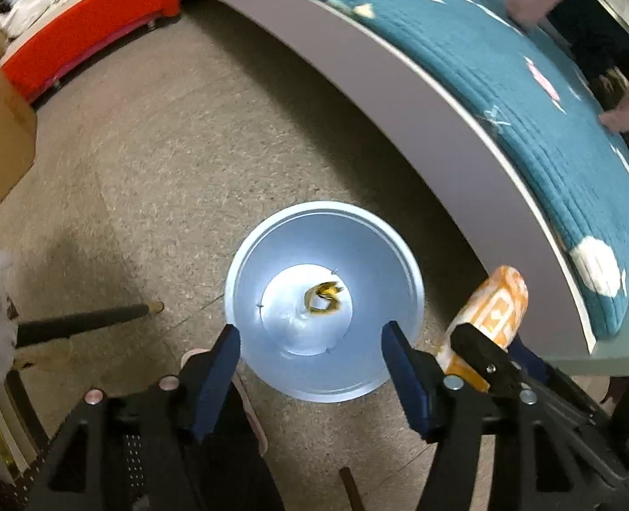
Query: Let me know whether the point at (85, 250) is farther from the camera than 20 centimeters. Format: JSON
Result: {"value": true}
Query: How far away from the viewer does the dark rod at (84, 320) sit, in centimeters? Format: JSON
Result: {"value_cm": 27.1}
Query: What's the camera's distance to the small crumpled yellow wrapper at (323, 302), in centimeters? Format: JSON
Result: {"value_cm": 56.8}
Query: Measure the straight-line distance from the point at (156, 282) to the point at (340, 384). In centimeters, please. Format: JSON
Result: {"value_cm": 45.5}
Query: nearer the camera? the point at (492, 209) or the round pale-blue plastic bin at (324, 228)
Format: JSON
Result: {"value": "point at (492, 209)"}
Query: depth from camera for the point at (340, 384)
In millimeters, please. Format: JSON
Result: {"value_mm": 332}
